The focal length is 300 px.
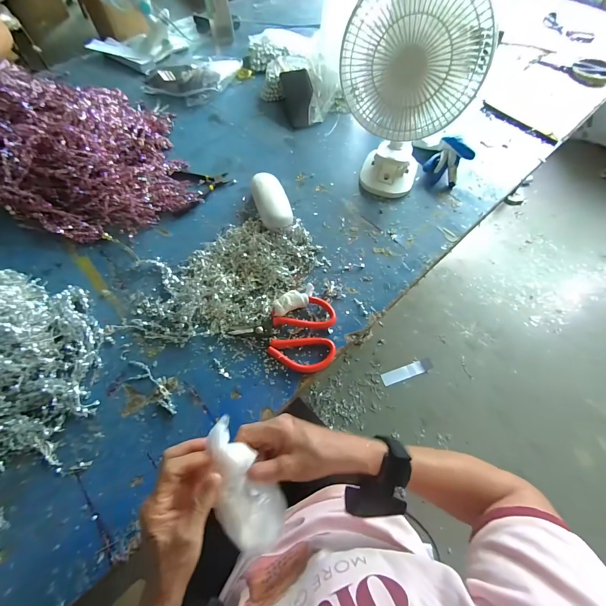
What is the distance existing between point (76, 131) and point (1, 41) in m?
0.893

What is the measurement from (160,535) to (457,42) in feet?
2.239

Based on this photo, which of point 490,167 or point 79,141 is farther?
point 490,167

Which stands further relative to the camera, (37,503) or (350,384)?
(350,384)

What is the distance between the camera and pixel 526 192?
5.800ft

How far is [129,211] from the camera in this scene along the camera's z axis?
605 mm

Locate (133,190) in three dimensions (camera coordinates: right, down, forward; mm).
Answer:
(-347, -229, 613)

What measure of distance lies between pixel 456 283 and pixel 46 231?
145.1 centimetres

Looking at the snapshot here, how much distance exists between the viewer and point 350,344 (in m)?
0.496

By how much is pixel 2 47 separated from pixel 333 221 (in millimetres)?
1359

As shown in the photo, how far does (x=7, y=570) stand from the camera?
0.369m

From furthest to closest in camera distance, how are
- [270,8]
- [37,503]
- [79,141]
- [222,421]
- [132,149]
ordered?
[270,8], [132,149], [79,141], [37,503], [222,421]

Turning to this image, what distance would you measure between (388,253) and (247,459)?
17.03 inches

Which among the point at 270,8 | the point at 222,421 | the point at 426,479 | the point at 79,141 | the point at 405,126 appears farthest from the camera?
the point at 270,8

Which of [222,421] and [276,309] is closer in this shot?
[222,421]

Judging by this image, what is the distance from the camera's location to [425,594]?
9.26 inches

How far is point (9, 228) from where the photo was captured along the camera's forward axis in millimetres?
613

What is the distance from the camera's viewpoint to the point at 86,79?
874mm

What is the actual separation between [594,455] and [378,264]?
115.8cm

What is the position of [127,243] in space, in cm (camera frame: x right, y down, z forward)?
(-34.6, -11.7, 59.0)

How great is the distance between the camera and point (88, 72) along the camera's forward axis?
896 mm

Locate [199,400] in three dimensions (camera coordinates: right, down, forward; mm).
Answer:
(-157, 148, 456)

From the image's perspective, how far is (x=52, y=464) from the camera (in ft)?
1.376
